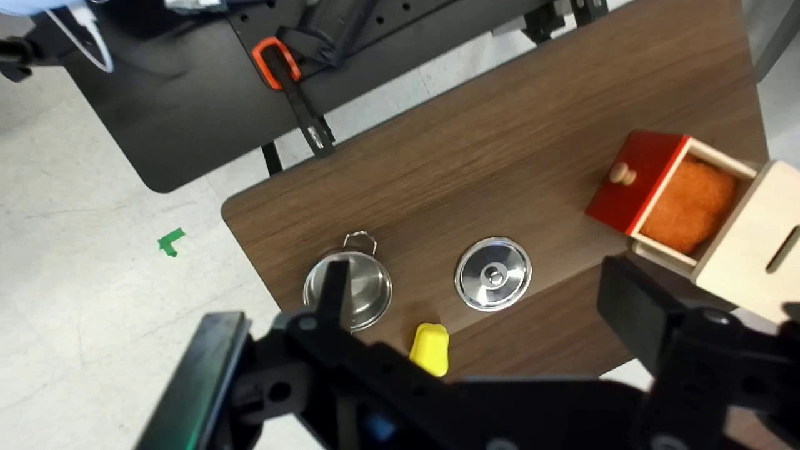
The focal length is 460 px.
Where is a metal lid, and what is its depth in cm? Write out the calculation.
Position in the image: (492, 272)
Opposite edges: (462, 299), (523, 250)
Size in the image = √((523 - 462)² + (299 - 250)²) = 78 px
True size ≈ 10.1 cm
Distance = focal length · true size / size in the image = 460 · 10.1 / 78 = 59.6 cm
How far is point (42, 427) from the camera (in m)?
1.33
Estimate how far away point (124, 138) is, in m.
0.42
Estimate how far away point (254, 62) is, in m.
0.41
